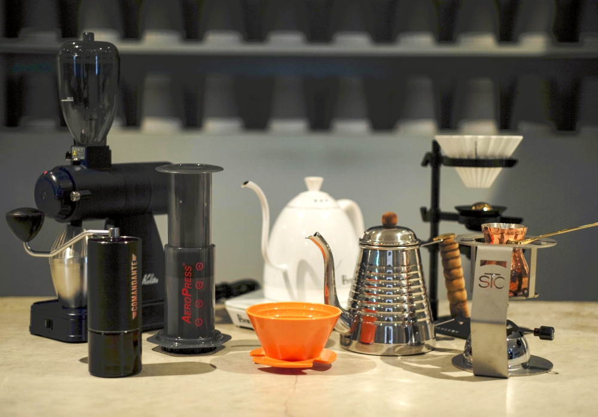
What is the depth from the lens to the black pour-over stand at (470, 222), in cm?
131.0
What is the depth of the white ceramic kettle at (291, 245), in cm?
127.7
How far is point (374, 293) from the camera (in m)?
1.11
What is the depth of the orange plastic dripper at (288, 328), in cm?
100.0
